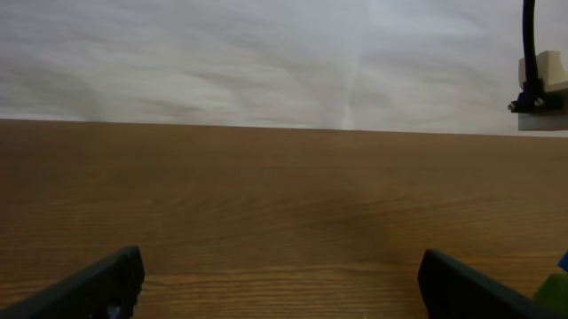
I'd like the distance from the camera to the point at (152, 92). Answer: roughly 22.6 inches
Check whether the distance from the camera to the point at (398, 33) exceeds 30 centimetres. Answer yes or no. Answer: yes
